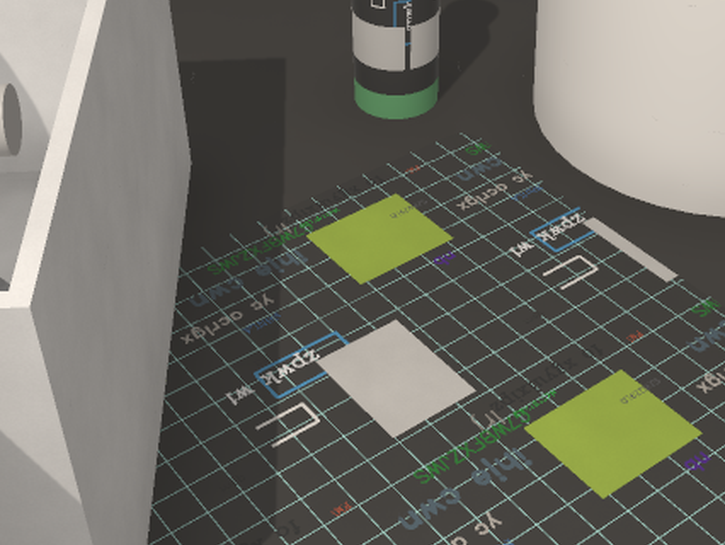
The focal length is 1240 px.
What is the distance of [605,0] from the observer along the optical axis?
0.56 meters

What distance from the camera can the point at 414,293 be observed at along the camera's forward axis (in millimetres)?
559

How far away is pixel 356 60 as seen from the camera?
66.3cm

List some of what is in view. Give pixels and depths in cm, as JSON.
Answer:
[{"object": "pot", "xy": [707, 62], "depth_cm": 54.8}]

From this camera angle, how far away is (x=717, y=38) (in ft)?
1.77

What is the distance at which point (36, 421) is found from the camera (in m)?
0.33
